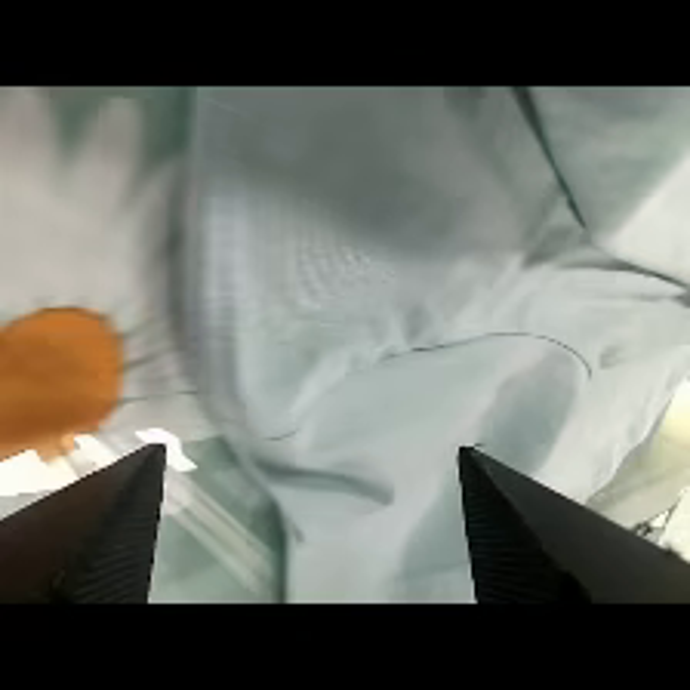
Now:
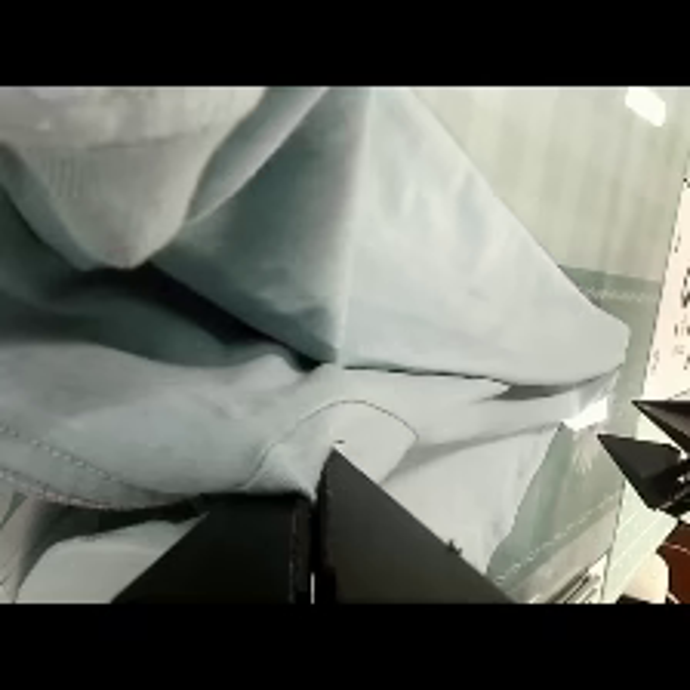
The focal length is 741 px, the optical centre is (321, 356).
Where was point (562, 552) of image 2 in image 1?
[642, 488]
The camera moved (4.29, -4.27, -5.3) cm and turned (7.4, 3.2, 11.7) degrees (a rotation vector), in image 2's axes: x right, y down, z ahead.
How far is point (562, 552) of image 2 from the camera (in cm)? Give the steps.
Match in image 1: (642, 488)
Lens distortion: small
With the camera's turn undone = (642, 488) rotated by (-7.4, -3.2, -11.7) degrees = (631, 520)
Disparity in x = 631 - 562 = 69 px
Pixels from centre = 631 - 321 = 310 px
Depth = (focal length · move right - pixels from centre · move ahead) / disparity = (741 · 4.29 - 310 · (-5.3)) / 69 = (3178.89 - (-1643)) / 69 = 4821.89 / 69 = 69.9 cm
